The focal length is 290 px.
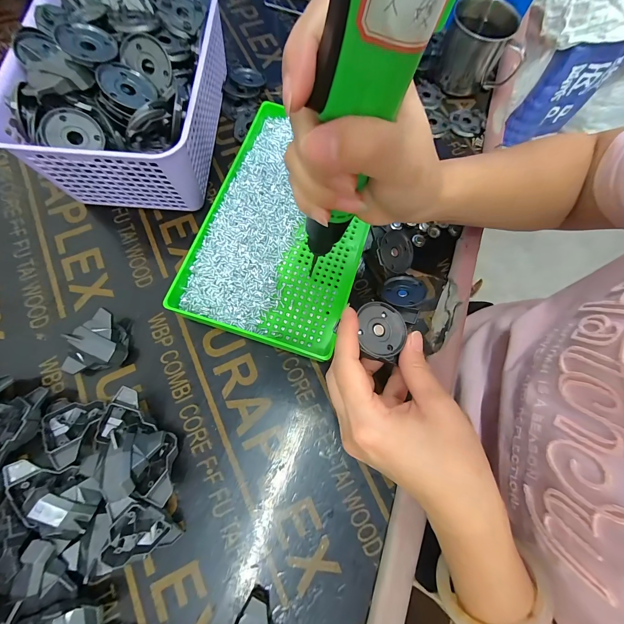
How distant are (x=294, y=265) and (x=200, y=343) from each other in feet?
0.383

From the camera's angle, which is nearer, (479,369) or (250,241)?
(250,241)

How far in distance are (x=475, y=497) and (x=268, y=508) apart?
16.0cm

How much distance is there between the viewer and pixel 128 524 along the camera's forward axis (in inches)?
8.62

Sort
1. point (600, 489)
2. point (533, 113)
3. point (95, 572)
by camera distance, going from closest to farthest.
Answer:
1. point (600, 489)
2. point (95, 572)
3. point (533, 113)

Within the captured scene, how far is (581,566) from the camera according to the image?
0.537 ft

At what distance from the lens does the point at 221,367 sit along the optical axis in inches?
10.49

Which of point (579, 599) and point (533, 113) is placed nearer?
point (579, 599)

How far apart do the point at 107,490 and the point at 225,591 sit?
120 mm

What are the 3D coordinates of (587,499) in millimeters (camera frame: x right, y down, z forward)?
(163, 111, 167)

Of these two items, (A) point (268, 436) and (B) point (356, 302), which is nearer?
(A) point (268, 436)

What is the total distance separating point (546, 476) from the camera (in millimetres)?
195

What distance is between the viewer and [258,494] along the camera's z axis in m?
0.238

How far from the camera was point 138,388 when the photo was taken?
0.259m

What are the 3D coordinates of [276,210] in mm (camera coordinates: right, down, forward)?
(-35, -100, 282)

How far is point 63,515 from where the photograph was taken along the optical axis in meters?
0.210

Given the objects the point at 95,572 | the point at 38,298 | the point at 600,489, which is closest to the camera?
the point at 600,489

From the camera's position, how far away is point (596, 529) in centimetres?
15.8

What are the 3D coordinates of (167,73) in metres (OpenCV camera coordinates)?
(-0.128, -0.211, 0.254)

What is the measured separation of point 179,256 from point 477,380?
34.5cm

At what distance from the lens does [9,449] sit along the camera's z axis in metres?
0.223

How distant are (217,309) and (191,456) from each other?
0.127 metres

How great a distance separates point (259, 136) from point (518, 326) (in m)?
0.334
